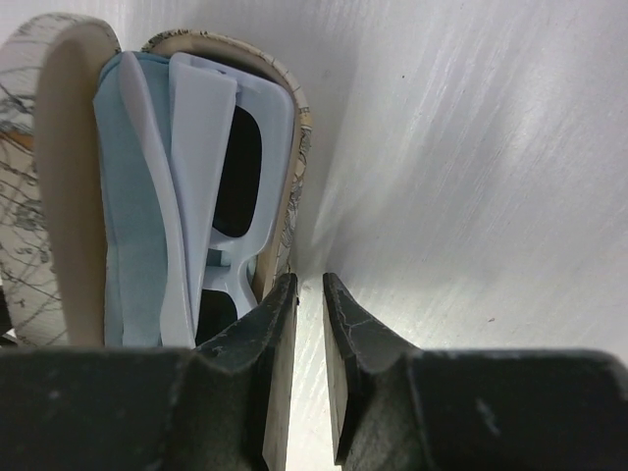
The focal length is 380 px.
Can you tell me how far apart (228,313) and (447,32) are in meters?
0.110

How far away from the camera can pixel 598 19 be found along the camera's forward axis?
90 millimetres

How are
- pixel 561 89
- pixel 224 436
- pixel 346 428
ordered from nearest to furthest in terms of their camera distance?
pixel 224 436
pixel 346 428
pixel 561 89

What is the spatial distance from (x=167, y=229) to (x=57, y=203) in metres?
0.030

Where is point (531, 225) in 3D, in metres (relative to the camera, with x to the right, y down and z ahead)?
(0.066, -0.004, 0.116)

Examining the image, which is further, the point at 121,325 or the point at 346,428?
the point at 121,325

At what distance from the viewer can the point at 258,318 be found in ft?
0.318

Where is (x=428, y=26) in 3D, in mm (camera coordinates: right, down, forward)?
(31, -56, 102)

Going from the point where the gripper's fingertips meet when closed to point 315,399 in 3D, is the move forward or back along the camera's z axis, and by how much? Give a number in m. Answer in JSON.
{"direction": "forward", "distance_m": 0.039}

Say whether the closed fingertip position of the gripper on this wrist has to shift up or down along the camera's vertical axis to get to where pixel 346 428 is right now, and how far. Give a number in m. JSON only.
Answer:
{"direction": "down", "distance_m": 0.018}

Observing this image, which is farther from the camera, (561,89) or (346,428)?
(561,89)

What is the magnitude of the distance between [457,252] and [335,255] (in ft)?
0.144

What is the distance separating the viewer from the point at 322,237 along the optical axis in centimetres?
14.4

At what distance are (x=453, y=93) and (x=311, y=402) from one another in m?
0.155

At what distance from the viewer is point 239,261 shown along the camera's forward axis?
128 millimetres

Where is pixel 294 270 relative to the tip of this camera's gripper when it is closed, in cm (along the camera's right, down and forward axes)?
(-0.6, -0.3, 0.6)

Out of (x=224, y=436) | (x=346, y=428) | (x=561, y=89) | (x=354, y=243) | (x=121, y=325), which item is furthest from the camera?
(x=354, y=243)

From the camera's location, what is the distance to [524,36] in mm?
96

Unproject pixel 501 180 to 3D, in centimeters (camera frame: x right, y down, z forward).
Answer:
(5.6, -1.7, 11.3)

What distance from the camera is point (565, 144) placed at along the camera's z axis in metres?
0.103

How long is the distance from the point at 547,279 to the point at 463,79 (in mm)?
68

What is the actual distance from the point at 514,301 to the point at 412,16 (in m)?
0.095

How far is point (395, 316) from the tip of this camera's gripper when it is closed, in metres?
0.037

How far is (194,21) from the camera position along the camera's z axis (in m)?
0.122

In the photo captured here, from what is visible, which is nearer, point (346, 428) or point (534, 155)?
point (346, 428)

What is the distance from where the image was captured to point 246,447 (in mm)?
61

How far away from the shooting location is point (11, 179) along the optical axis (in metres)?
0.074
